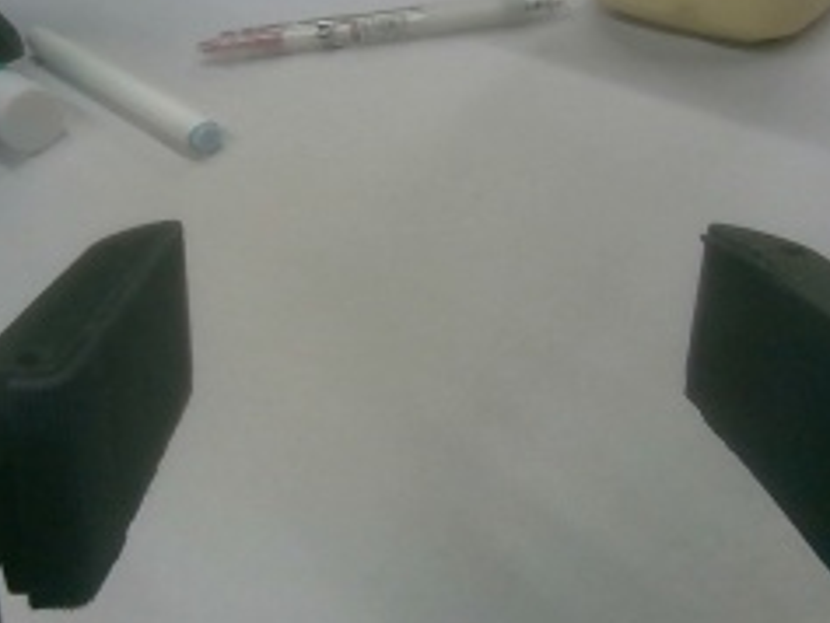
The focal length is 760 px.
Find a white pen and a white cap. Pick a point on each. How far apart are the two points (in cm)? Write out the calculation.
White pen: pixel (425, 19), depth ≈ 29.8 cm
White cap: pixel (19, 110), depth ≈ 28.6 cm
Difference across the image ≈ 15.8 cm
Depth difference = 29.8 − 28.6 = 1.2 cm
Total distance = √(difference across the image² + depth difference²) = √(15.8² + 1.2²) = 15.8 cm
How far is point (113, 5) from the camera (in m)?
0.38
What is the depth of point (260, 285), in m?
0.22
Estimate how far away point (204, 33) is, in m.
0.34
